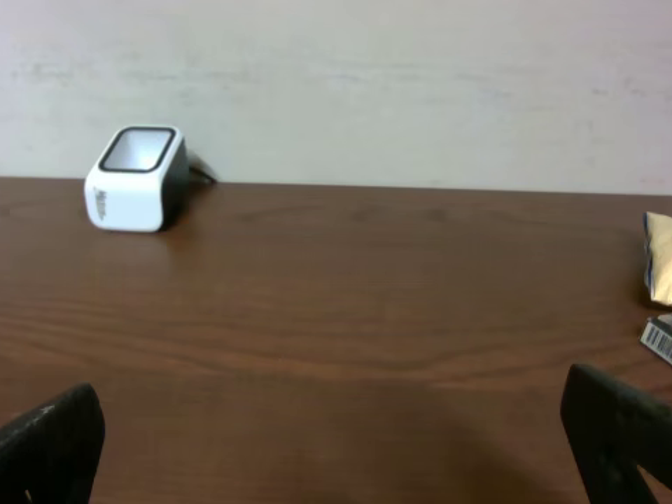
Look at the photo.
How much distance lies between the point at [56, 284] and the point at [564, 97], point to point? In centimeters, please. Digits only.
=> 59.9
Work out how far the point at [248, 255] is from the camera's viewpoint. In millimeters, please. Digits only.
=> 463
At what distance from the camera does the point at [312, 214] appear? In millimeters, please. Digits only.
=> 545
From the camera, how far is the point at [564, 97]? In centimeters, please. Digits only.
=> 55.8
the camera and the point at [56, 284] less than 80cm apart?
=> Yes.
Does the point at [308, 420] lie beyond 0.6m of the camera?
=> No.
